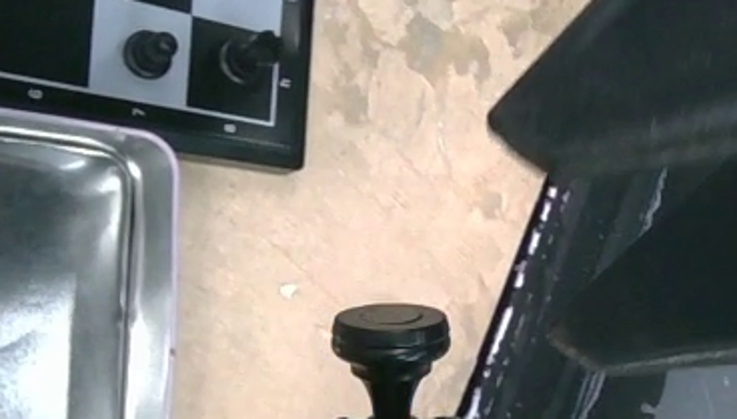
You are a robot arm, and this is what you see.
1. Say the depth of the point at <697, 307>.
about 140 millimetres
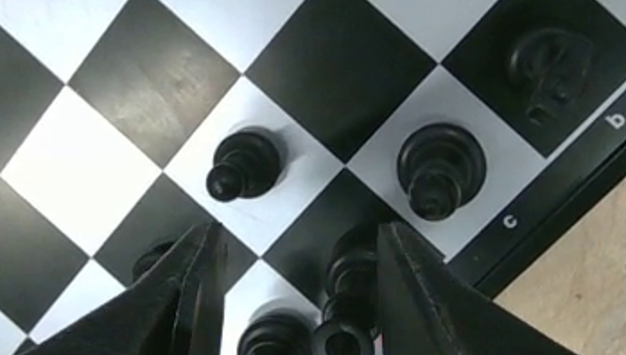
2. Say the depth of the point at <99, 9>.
about 181 millimetres
